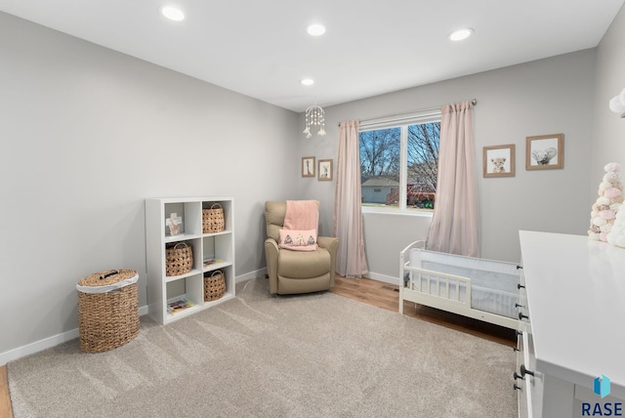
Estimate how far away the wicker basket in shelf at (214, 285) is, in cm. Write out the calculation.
Opposite edges: (214, 270), (214, 300)
Physical span ≈ 33.8 cm
Apparent span = 300 - 270 = 30 px
Focal length ≈ 270 px
Distance from the camera = focal length × physical span / apparent span = 270 × 33.8 / 30 = 304.2 cm
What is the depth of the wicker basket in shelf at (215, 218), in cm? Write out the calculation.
Opposite edges: (213, 203), (213, 233)
Physical span ≈ 33.1 cm
Apparent span = 233 - 203 = 30 px
Distance from the camera = focal length × physical span / apparent span = 270 × 33.1 / 30 = 297.9 cm
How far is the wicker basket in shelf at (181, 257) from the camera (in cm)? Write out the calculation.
Opposite edges: (179, 241), (179, 275)
Physical span ≈ 33.7 cm
Apparent span = 275 - 241 = 34 px
Distance from the camera = focal length × physical span / apparent span = 270 × 33.7 / 34 = 267.6 cm
